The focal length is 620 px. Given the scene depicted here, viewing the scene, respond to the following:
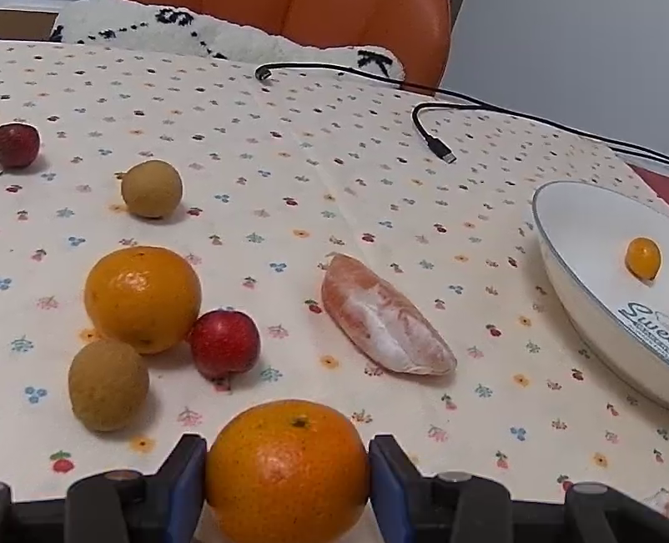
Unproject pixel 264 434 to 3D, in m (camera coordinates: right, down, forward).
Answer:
(-0.016, 0.037, 0.139)

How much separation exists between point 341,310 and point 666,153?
1073mm

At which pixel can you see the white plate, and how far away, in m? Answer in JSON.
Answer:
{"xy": [573, 294], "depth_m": 0.268}

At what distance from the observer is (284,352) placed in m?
0.23

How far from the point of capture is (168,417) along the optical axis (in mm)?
186

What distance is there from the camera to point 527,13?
1.46m

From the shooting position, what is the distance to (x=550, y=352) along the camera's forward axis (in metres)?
0.28

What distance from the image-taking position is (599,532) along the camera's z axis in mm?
79

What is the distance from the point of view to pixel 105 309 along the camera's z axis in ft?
0.61

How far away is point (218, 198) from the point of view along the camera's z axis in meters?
0.30

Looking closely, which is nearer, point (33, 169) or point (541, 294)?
point (33, 169)

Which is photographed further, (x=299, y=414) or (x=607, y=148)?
(x=607, y=148)

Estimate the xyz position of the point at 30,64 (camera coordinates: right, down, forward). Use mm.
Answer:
(-215, -152, 391)

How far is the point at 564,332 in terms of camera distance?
0.974 ft

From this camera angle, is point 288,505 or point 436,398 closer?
point 288,505

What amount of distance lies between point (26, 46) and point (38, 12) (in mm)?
1142

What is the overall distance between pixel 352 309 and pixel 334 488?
0.11 m
